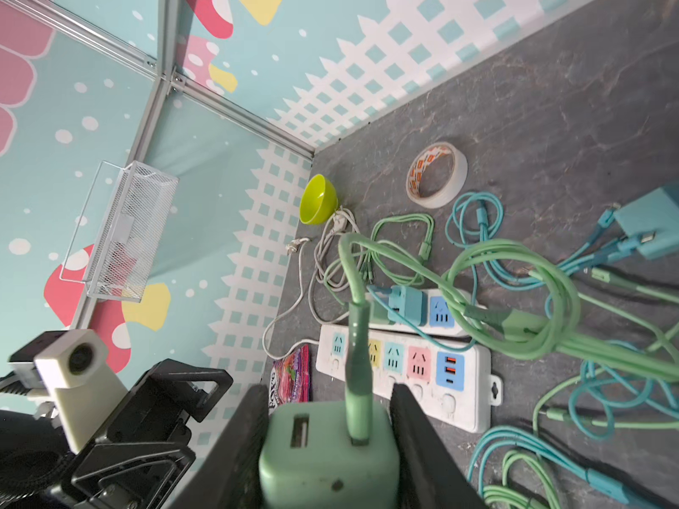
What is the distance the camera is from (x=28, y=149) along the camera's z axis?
558 mm

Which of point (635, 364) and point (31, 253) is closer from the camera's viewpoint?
point (635, 364)

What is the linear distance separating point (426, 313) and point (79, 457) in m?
0.351

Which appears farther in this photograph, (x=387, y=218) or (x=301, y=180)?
(x=301, y=180)

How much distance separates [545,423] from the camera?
0.270m

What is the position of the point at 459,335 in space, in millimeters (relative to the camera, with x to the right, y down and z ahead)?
(137, 86, 334)

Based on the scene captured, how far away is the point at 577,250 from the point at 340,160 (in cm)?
53.2

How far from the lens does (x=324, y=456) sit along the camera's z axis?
0.239ft

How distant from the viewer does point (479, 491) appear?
0.296 meters

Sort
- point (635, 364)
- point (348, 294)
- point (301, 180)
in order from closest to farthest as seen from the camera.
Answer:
point (635, 364) < point (348, 294) < point (301, 180)

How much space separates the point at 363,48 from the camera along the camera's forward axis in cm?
51.0

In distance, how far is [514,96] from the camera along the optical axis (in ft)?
1.220

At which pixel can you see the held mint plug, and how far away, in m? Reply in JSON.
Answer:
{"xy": [329, 458], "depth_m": 0.072}

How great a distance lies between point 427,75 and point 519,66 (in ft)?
0.622

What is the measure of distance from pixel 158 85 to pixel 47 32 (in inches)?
8.26

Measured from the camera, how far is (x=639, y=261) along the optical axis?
0.802 feet

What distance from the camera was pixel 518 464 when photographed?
0.914 ft

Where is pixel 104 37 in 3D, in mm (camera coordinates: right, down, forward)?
(-521, -449, 604)
